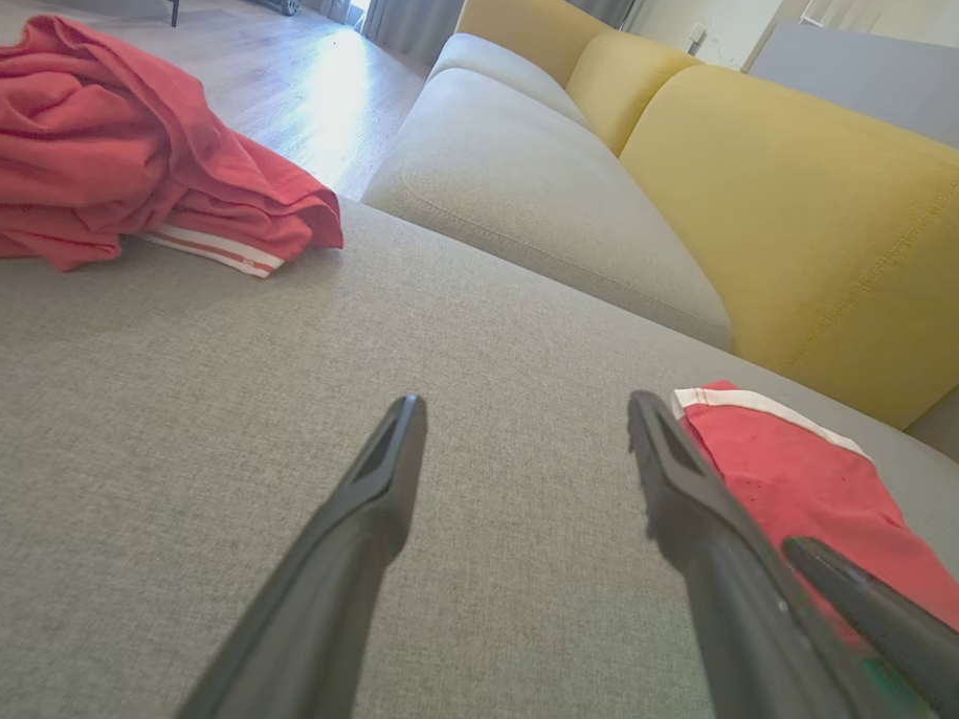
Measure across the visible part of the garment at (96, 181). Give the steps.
Real size ≈ 10.0 cm
Edge pixels: (93, 261), (102, 34)
Apparent size = √((102 − 93)² + (261 − 34)²) = 227 px
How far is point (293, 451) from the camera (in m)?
0.210
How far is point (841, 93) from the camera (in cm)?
125.2
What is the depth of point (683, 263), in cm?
83.2
